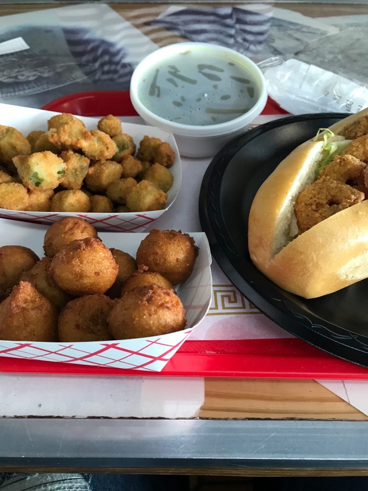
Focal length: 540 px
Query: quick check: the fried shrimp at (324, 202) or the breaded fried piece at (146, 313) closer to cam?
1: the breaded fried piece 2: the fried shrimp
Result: 1: the breaded fried piece
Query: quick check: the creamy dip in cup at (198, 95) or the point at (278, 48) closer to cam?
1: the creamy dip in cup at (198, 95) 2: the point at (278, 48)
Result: 1: the creamy dip in cup at (198, 95)
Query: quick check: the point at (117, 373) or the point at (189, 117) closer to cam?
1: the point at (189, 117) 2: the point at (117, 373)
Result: 2: the point at (117, 373)
